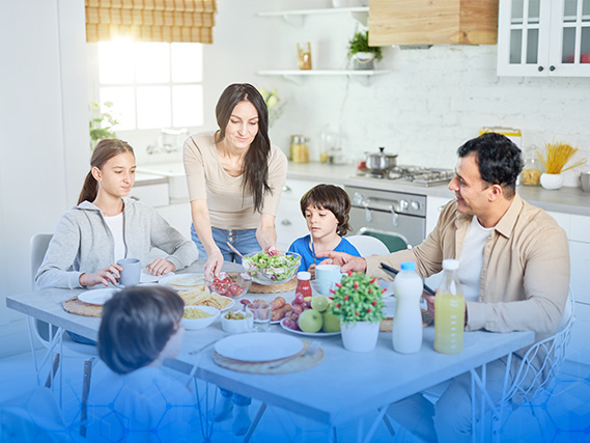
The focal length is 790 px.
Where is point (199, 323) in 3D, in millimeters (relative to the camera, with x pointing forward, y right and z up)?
(2100, -255, -272)

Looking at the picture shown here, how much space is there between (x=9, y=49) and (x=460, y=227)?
7.84 ft

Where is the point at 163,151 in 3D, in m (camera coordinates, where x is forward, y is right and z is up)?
(5.21, -0.87, 0.46)

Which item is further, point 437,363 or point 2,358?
point 2,358

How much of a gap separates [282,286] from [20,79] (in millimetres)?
2006

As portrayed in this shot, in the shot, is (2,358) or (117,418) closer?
(117,418)

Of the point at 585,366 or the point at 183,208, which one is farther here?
the point at 183,208

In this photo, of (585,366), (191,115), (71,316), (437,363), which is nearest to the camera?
(437,363)

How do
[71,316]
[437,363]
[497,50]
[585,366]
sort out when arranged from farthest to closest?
[497,50] > [585,366] > [71,316] > [437,363]

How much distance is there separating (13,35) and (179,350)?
2444 millimetres

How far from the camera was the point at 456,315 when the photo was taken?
6.23ft

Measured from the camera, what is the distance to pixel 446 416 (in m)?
2.23

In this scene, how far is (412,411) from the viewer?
2332mm

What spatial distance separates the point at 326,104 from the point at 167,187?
4.74 ft

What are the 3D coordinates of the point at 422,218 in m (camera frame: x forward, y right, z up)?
(4.28, 0.69, 0.02)

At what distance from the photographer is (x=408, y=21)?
14.6 ft

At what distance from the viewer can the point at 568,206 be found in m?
3.72

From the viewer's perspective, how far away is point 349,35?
17.1 feet

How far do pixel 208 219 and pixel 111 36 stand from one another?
2196mm

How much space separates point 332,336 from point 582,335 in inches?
83.6

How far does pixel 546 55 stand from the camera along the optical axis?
399 centimetres

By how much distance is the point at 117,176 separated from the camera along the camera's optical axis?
9.21 ft

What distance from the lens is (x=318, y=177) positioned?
473 centimetres
